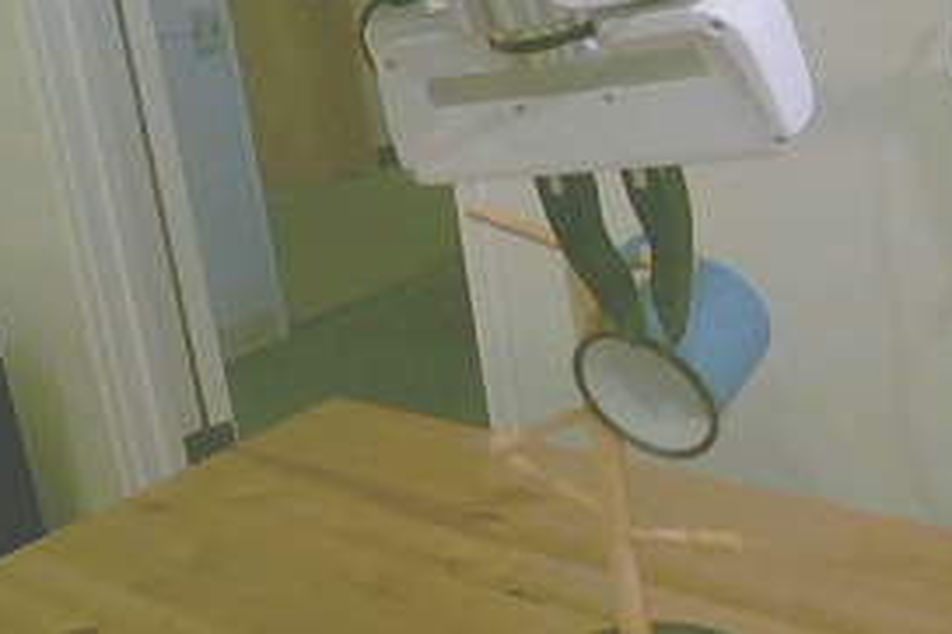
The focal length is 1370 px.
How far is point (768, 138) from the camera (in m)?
0.567
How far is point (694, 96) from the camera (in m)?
0.572
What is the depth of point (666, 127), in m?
0.586
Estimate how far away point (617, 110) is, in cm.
59.2
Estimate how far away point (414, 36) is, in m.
0.620
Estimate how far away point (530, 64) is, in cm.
60.3
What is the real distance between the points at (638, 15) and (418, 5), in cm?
12.3
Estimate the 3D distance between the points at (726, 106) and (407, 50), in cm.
15.2
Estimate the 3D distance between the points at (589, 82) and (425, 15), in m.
0.090
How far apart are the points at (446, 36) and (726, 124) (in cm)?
13.3
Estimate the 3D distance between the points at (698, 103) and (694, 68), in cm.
1.6
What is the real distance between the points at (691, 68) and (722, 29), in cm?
2.8
